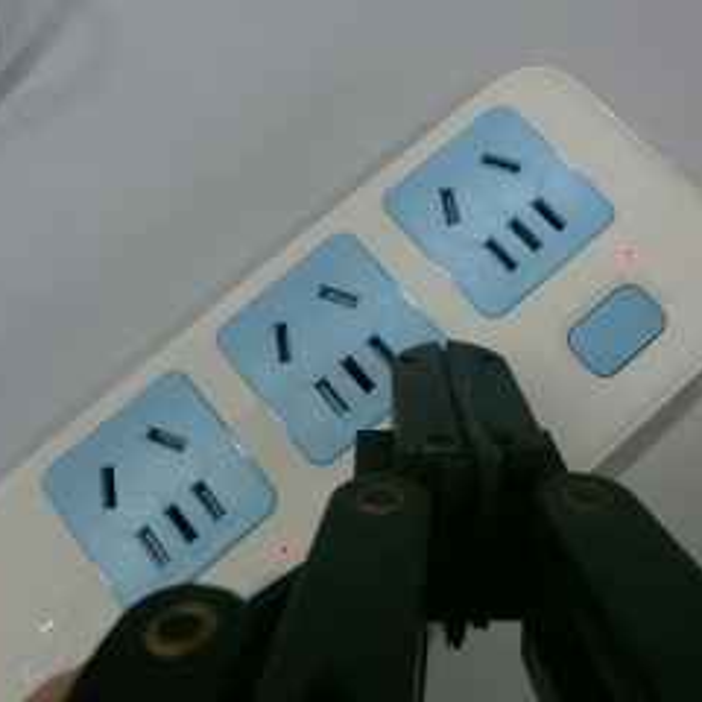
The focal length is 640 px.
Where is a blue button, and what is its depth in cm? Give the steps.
Position in the image: (621, 326)
Edge pixels: (583, 364), (647, 300)
Apparent span = √((647 − 583)² + (364 − 300)²) = 91 px
Real span ≈ 1.8 cm
Depth = focal length × real span / apparent span = 640 × 1.8 / 91 = 12.7 cm
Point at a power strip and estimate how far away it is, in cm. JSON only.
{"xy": [527, 241], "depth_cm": 12.4}
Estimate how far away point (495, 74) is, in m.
0.17
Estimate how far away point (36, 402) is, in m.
0.15
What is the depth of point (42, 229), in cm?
16.7
